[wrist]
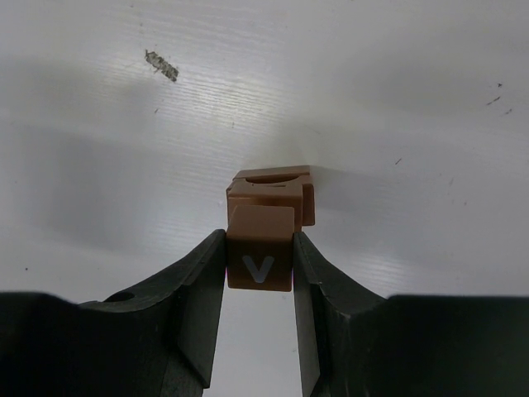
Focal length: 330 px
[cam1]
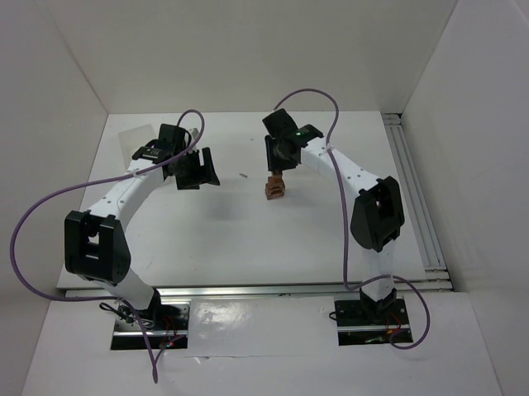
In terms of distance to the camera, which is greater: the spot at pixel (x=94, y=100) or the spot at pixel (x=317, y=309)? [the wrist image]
the spot at pixel (x=94, y=100)

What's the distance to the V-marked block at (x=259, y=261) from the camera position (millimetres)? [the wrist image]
143 mm

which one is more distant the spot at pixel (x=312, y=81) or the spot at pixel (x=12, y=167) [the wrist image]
the spot at pixel (x=12, y=167)

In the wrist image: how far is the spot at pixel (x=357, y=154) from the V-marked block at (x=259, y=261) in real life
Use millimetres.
156 mm

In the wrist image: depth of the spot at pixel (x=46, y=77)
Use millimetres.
269 mm

